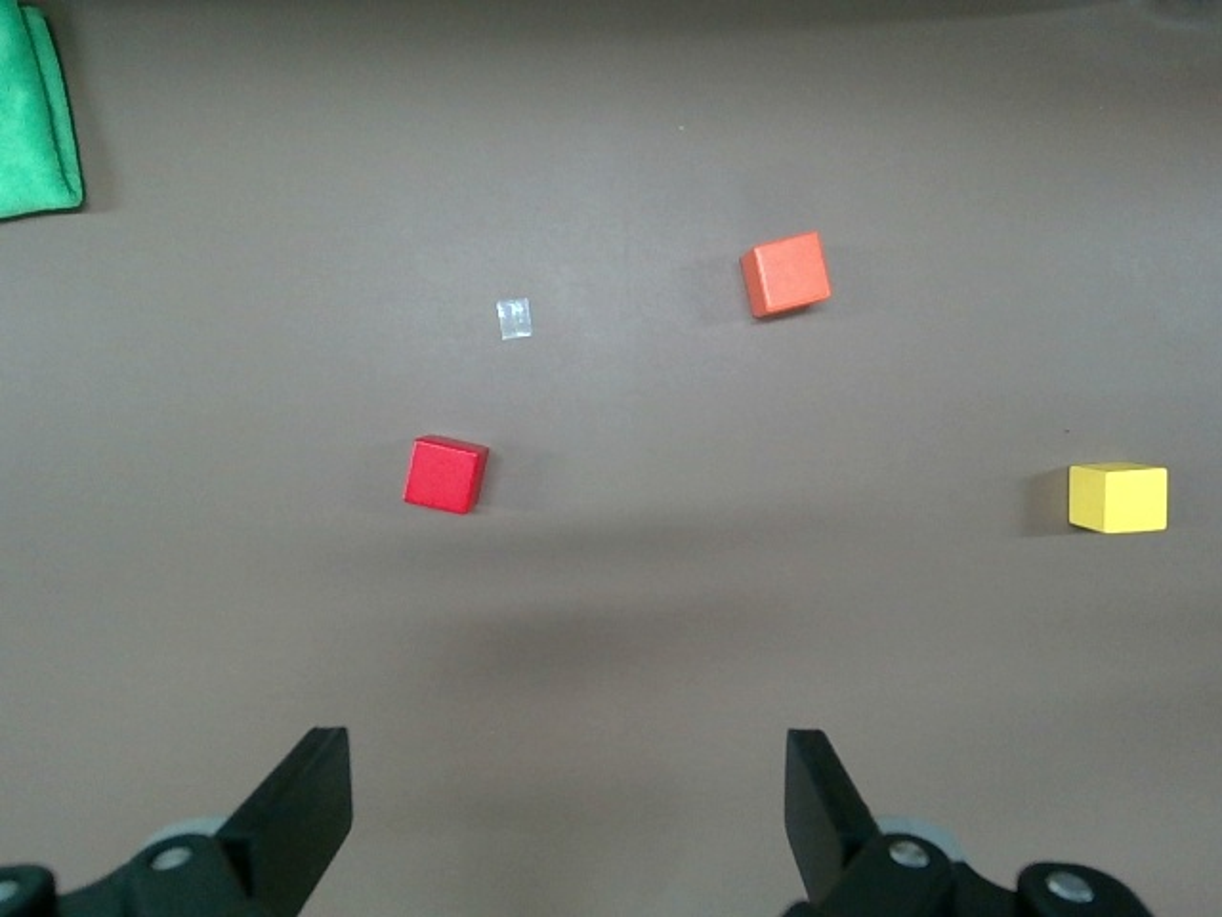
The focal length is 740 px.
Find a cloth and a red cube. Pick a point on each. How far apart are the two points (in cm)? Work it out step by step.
Cloth: pixel (35, 117), depth ≈ 54.2 cm
Red cube: pixel (447, 472), depth ≈ 54.7 cm
Offset in the image plane ≈ 40.0 cm
Depth offset = 54.7 - 54.2 = 0.5 cm
Straight-line distance = √(offset in the image plane² + depth offset²) = √(40.0² + 0.5²) = 40.0 cm
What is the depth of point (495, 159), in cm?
57.3
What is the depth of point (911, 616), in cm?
62.5
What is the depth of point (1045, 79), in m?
0.58
